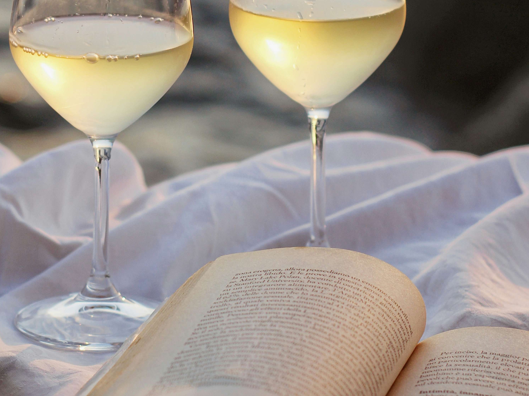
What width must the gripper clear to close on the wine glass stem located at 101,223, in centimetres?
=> 0.7 centimetres
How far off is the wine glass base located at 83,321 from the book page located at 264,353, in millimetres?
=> 150 millimetres
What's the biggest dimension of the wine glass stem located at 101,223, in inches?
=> 3.0 inches
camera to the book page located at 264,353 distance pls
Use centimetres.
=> 49.6 centimetres
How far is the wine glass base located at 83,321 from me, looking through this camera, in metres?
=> 0.622 metres
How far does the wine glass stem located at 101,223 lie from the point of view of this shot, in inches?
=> 24.8 inches
